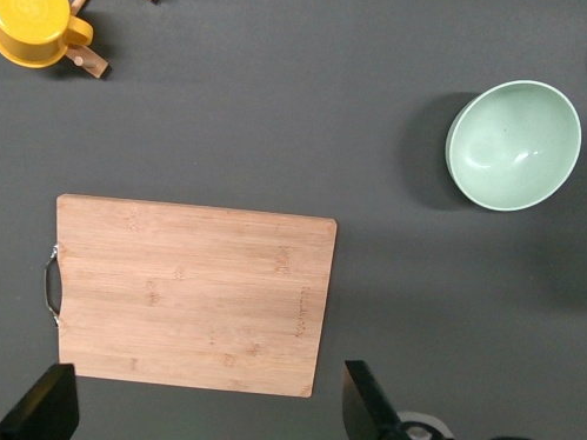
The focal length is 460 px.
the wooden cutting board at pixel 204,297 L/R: Left.
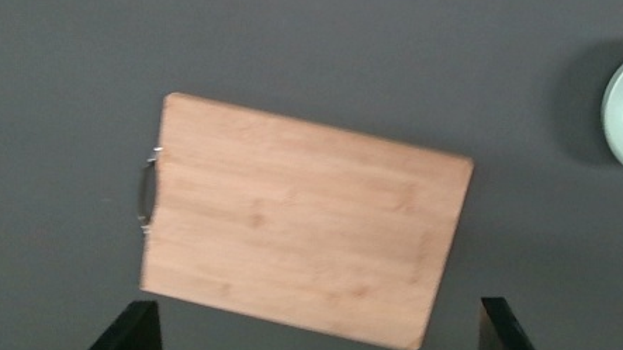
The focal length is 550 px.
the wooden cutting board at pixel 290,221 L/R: Left.
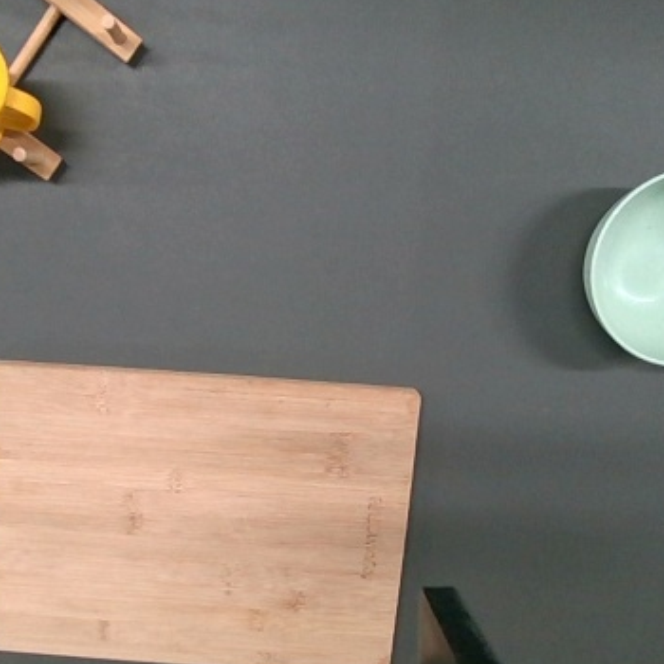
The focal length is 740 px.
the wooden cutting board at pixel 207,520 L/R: Left.
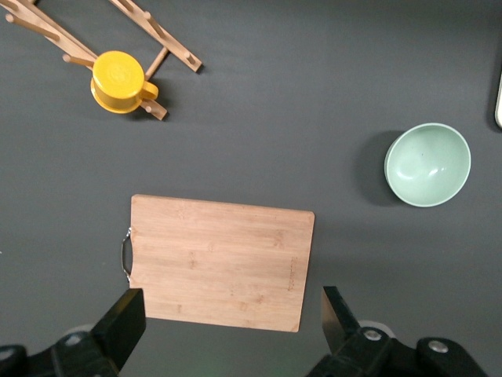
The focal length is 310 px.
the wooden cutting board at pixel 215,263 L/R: Left.
